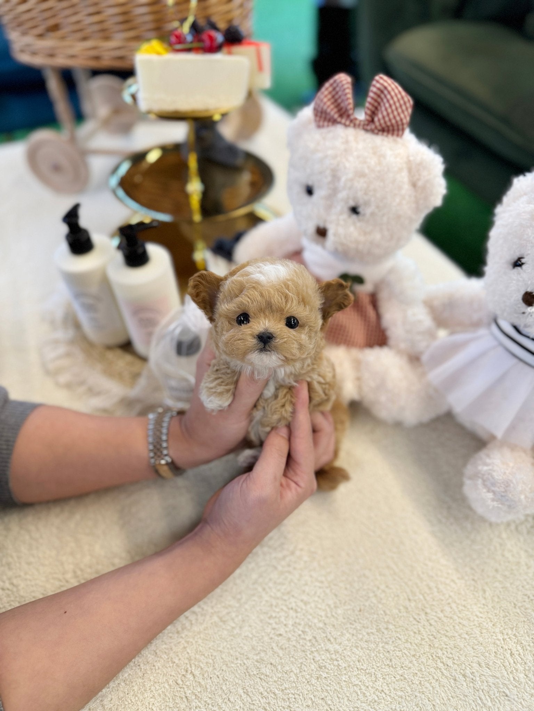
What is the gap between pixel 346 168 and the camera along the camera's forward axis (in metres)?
0.52

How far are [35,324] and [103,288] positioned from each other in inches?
10.8

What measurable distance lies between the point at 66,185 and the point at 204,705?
3.81ft

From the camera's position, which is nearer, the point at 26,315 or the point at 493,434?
the point at 493,434

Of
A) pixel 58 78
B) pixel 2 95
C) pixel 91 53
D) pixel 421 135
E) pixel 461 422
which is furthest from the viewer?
pixel 2 95

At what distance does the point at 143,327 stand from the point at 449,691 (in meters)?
0.61

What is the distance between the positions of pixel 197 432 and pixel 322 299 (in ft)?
0.78

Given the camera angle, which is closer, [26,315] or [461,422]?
[461,422]

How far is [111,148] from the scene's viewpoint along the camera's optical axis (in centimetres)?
133

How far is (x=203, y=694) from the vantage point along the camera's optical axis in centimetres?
48

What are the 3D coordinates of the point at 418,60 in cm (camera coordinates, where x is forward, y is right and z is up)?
(118, 40, 78)

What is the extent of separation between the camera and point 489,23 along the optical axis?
1.25 m

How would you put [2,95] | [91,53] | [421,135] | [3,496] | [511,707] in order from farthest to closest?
1. [2,95]
2. [421,135]
3. [91,53]
4. [3,496]
5. [511,707]

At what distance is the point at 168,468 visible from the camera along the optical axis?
0.60 m

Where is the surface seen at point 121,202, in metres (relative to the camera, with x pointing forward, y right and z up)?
(0.84, -0.27, 0.29)

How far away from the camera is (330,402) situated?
20.6 inches

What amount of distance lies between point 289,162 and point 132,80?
1.44 feet

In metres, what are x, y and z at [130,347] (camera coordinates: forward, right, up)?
(0.82, -0.25, 0.01)

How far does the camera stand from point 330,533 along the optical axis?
604 millimetres

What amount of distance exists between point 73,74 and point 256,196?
114cm

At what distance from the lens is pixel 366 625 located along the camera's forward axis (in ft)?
1.74

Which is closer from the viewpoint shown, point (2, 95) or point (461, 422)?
point (461, 422)

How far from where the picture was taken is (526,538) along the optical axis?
23.2 inches
